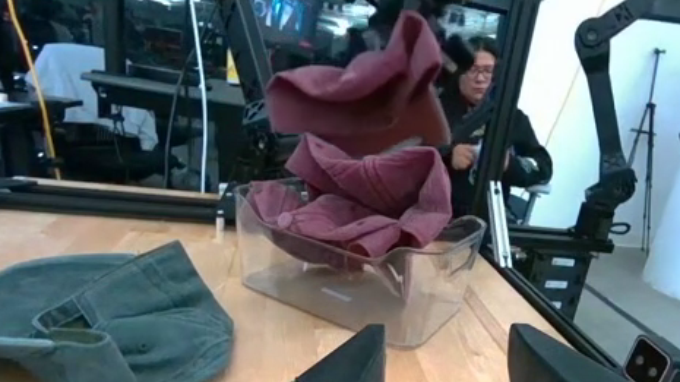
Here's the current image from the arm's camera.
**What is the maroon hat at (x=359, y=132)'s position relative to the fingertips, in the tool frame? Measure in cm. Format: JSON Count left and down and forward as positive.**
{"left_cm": 6.5, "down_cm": -1.1, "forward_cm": 43.9}

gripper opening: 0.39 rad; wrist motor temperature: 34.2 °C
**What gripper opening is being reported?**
The reported gripper opening is 0.39 rad.

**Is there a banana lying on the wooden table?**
No, there is no banana on the table.

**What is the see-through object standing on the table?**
It is a clear plastic container.

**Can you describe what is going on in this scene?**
Maroon hats are in and just above a clear plastic container on a light wooden table, with a teal hat lying to the left. Dark gripper fingers show at the bottom edge. Behind the table are a seated person wearing glasses, a black robot arm and other workshop equipment.

